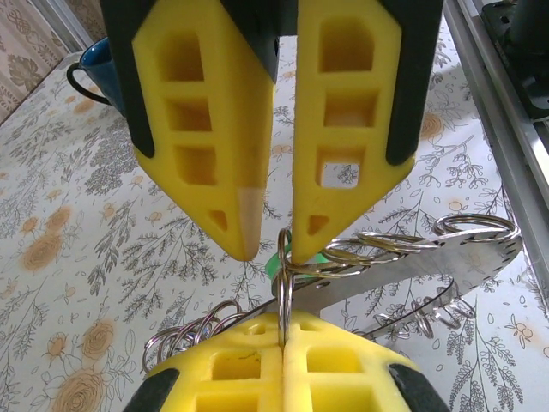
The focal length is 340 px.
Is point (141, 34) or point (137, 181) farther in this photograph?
point (137, 181)

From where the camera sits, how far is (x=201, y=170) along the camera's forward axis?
8.5 centimetres

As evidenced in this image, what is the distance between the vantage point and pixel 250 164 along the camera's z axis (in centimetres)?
9.0

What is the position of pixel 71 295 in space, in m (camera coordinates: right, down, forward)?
(-0.186, 0.080, 0.299)

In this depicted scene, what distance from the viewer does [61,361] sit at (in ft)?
0.85

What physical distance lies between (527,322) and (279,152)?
9.49 inches

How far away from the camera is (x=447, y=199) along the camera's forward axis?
25.9 centimetres

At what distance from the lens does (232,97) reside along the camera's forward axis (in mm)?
73

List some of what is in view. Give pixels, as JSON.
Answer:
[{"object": "keyring", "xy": [285, 296]}]

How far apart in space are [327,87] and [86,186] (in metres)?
0.41

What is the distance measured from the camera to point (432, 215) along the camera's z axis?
0.25 metres

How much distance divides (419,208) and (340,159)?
209mm

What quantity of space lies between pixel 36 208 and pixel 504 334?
472mm

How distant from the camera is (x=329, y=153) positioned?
7.3cm

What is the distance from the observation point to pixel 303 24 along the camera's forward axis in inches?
2.42

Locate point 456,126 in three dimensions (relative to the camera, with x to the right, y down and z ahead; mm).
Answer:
(163, -73, 302)

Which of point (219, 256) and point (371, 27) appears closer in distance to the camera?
point (371, 27)

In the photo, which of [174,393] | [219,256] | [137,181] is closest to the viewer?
[174,393]
